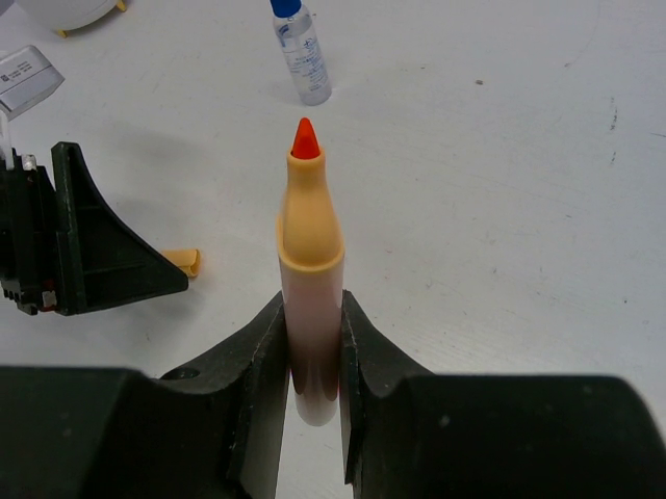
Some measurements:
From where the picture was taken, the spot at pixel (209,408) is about 4.5 cm away.
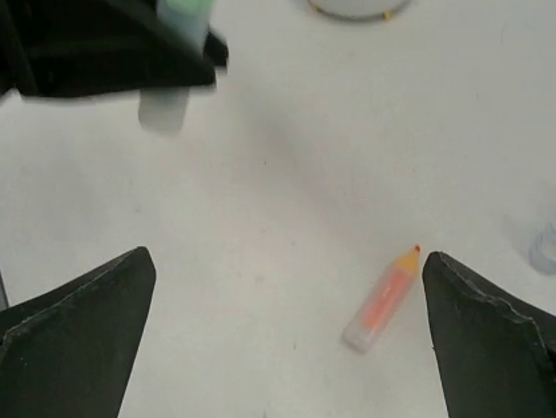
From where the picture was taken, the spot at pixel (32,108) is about 59.9 cm away.
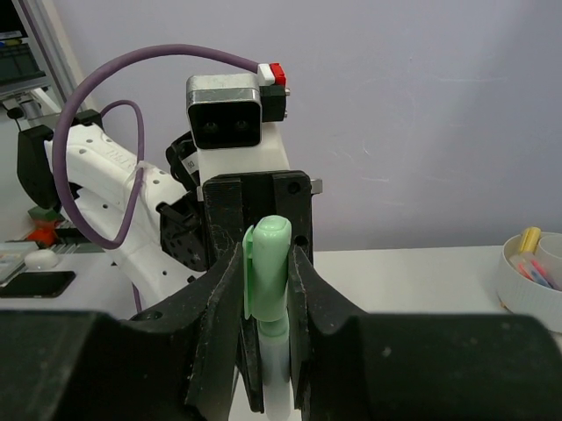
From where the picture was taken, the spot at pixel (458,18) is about 54.2 cm away.
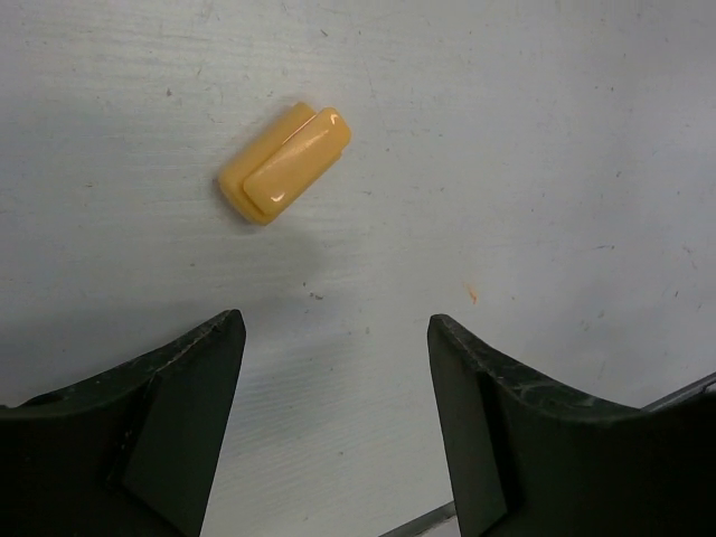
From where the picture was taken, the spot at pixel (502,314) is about 24.6 cm away.
